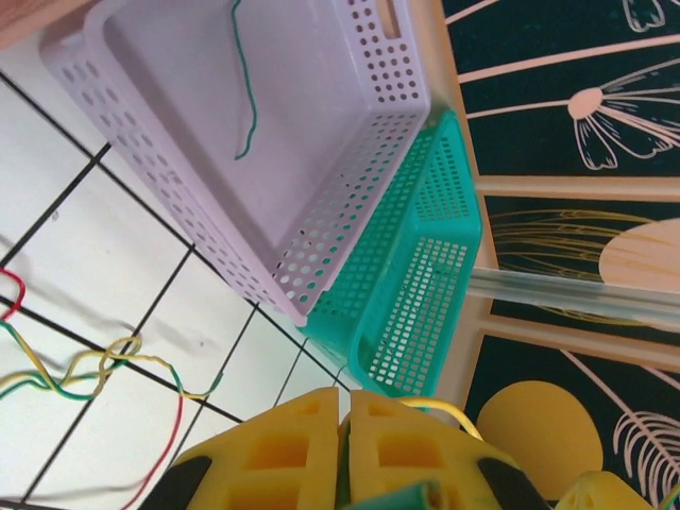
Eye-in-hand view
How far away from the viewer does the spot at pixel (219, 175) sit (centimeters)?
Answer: About 35.9 centimeters.
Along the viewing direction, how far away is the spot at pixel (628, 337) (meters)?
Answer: 0.680 meters from the camera.
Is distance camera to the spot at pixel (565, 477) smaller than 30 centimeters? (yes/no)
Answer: no
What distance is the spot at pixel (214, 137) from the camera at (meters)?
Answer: Close to 0.350 meters.
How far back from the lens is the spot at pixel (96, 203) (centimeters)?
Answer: It's about 27.9 centimeters away.
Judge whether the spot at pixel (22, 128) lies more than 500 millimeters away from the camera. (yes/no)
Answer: no
